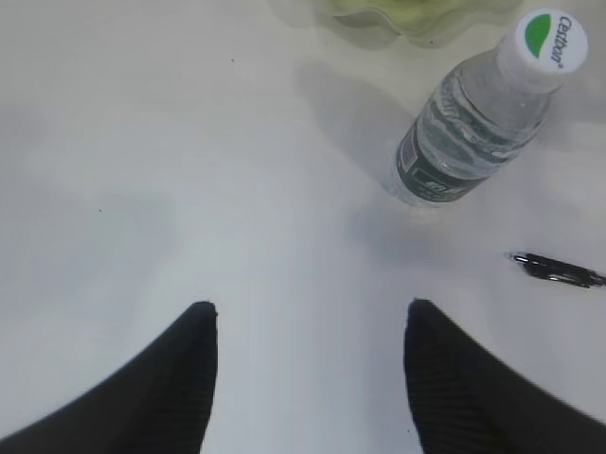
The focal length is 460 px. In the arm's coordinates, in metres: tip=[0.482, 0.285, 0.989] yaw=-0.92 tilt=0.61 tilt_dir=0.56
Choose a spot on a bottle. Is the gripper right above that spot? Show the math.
Bottle: at (489, 106)
Spot straight below the gripper: (287, 328)
Error right in the picture ≈ 0.091 m
Error up in the picture ≈ 0.107 m
Picture right, in the arm's axes = (cos(yaw), sin(yaw)) = (cos(-0.92), sin(-0.92)) = (0.606, -0.796)
Picture up, in the arm's axes = (-sin(yaw), cos(yaw)) = (0.796, 0.606)
Move = error right * picture right + error up * picture up = 0.091 * (0.606, -0.796) + 0.107 * (0.796, 0.606) = (0.140, -0.008) m
Goal = tip + move = (0.482, 0.285) + (0.140, -0.008) = (0.622, 0.277) m
Distance to move = sqrt(0.140^2 + (-0.008)^2) = 0.140 m
Lined up (within 0.02 m)? 0.140 >= 0.02, so no
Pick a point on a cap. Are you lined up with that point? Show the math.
Cap: at (543, 49)
Spot straight below the gripper: (287, 328)
Error right in the picture ≈ 0.098 m
Error up in the picture ≈ 0.114 m
Picture right, in the arm's axes = (cos(yaw), sin(yaw)) = (cos(-0.92), sin(-0.92)) = (0.606, -0.796)
Picture up, in the arm's axes = (-sin(yaw), cos(yaw)) = (0.796, 0.606)
Move = error right * picture right + error up * picture up = 0.098 * (0.606, -0.796) + 0.114 * (0.796, 0.606) = (0.150, -0.009) m
Goal = tip + move = (0.482, 0.285) + (0.150, -0.009) = (0.632, 0.276) m
Distance to move = sqrt(0.150^2 + (-0.009)^2) = 0.150 m
Lined up (within 0.02 m)? 0.150 >= 0.02, so no
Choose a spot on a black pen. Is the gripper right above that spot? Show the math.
Black pen: at (540, 267)
Spot straight below the gripper: (287, 328)
Error right in the picture ≈ 0.185 m
Error up in the picture ≈ 0.046 m
Picture right, in the arm's axes = (cos(yaw), sin(yaw)) = (cos(-0.92), sin(-0.92)) = (0.606, -0.796)
Picture up, in the arm's axes = (-sin(yaw), cos(yaw)) = (0.796, 0.606)
Move = error right * picture right + error up * picture up = 0.185 * (0.606, -0.796) + 0.046 * (0.796, 0.606) = (0.149, -0.119) m
Goal = tip + move = (0.482, 0.285) + (0.149, -0.119) = (0.631, 0.166) m
Distance to move = sqrt(0.149^2 + (-0.119)^2) = 0.191 m
Lined up (within 0.02 m)? 0.191 >= 0.02, so no
